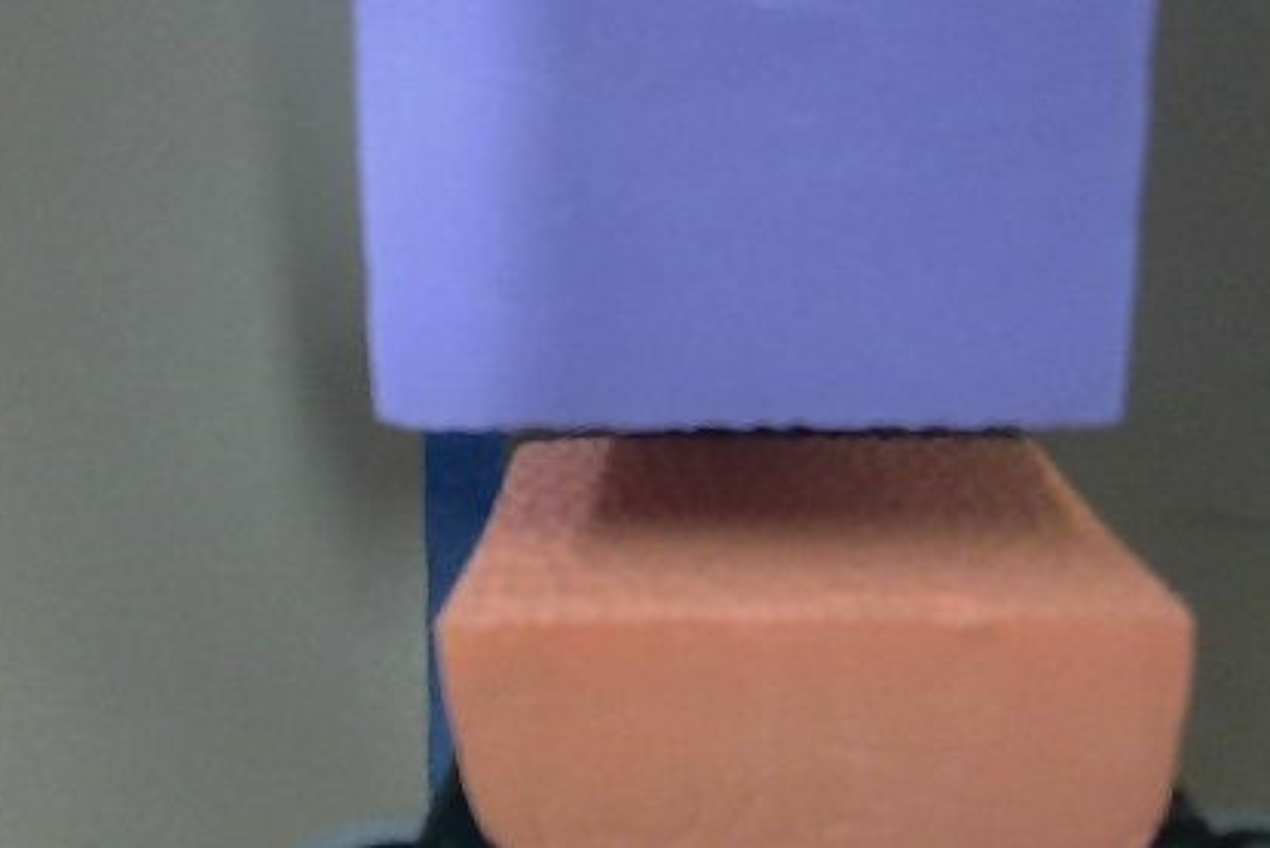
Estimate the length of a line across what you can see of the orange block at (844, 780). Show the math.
Actual size ≈ 5.5 cm
Edge pixels: (466, 780), (1170, 780)
Apparent size = 1170 - 466 = 704 px
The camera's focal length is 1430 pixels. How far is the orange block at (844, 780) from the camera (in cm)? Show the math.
Depth = focal length * actual size / apparent size = 1430 * 5.5 / 704 = 11.2 cm
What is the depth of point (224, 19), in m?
0.167
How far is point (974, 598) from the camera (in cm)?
11.1
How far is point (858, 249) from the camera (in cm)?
10.8
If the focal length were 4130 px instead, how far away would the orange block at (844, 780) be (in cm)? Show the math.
Depth = focal length * actual size / apparent size = 4130 * 5.5 / 704 = 32.3 cm
